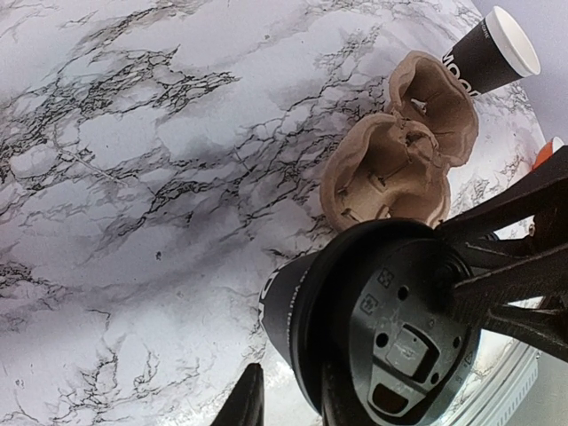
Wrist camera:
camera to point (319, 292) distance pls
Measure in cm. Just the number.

9.3

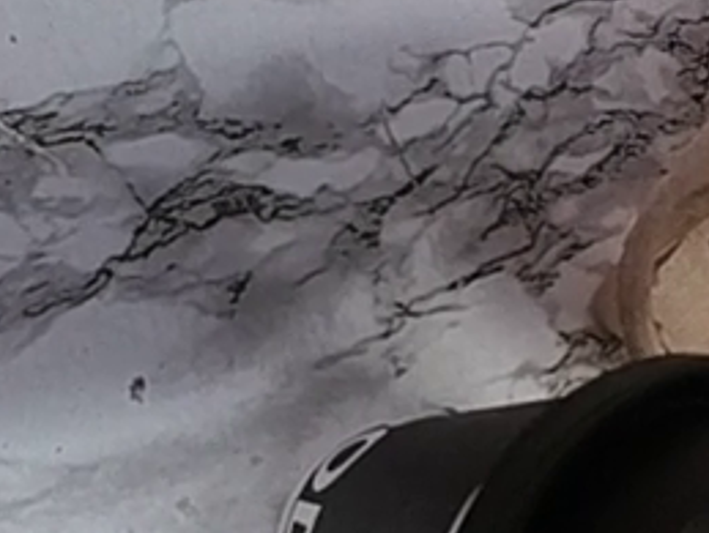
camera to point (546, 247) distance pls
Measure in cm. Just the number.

24.1

